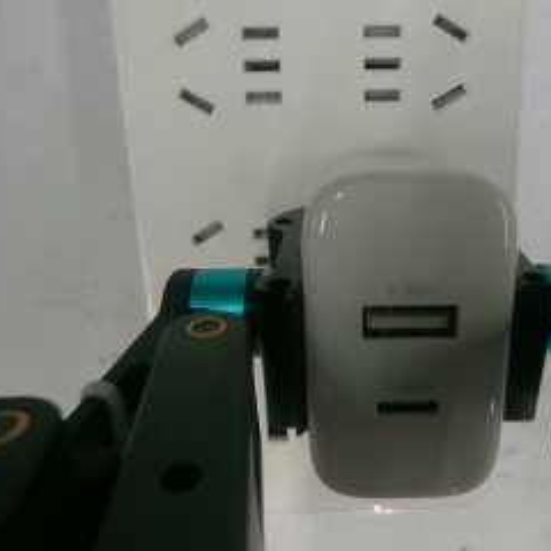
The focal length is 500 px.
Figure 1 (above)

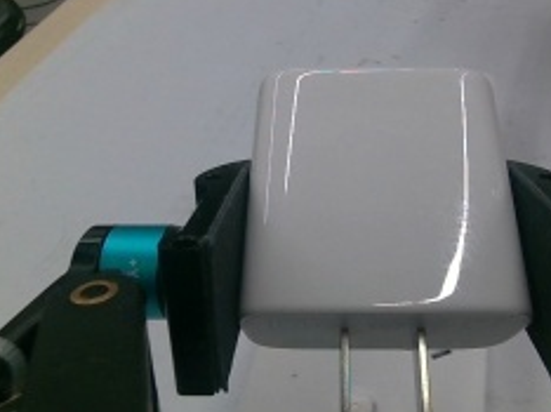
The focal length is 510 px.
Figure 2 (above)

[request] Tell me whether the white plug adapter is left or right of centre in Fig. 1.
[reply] right
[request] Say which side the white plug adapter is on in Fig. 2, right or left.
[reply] right
